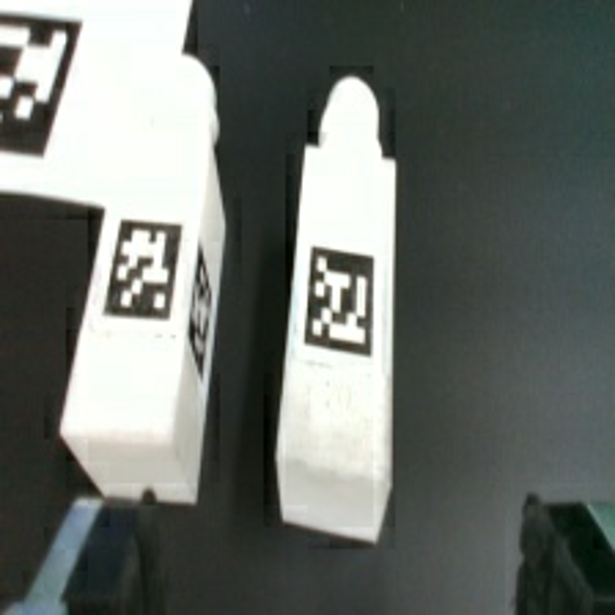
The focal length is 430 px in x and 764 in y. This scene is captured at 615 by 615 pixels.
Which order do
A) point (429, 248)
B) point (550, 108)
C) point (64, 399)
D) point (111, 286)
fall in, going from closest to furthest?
point (111, 286) → point (64, 399) → point (429, 248) → point (550, 108)

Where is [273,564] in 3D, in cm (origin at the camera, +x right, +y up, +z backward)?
(-1.2, -4.5, -13.4)

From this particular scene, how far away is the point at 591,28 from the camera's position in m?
0.211

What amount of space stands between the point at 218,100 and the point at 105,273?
0.080 meters

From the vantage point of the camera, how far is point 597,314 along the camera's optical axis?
163 mm

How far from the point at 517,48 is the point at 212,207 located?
5.91 inches

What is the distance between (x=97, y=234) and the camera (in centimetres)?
17.1

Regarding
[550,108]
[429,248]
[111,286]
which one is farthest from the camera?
[550,108]

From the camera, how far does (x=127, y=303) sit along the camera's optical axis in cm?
12.6

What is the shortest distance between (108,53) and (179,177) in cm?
8.9

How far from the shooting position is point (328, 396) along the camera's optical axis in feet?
0.389

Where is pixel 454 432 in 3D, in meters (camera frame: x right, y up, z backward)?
(0.049, -0.025, -0.148)

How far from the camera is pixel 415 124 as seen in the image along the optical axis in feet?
0.624

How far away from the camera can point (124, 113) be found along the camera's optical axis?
18.9 centimetres

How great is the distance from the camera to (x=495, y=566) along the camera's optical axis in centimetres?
13.5

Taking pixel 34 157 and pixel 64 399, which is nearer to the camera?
pixel 64 399

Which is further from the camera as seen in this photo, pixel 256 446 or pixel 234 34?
pixel 234 34

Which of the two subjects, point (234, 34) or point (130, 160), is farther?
point (234, 34)

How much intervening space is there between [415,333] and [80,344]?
11.0cm

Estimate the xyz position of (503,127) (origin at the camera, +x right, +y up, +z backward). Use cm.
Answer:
(8.4, 4.3, -19.0)

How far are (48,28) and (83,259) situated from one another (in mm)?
82

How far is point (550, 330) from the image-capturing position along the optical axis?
0.527ft

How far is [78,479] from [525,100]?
19.8 cm
